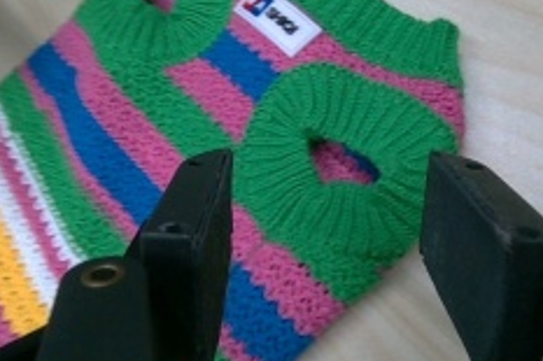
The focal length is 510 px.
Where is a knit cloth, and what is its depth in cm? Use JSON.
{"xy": [164, 80], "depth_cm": 18.2}
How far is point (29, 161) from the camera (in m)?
0.19
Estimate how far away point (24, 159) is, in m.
0.19
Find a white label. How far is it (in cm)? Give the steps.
Position in the image: (264, 8)
Edges: (265, 34), (290, 3)
Size in pixels = √((290 - 265)² + (34 - 3)²) = 40 px
Real size ≈ 1.3 cm
Depth = focal length × real size / size in pixels = 510 × 1.3 / 40 = 16.6 cm
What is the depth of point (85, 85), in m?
0.19
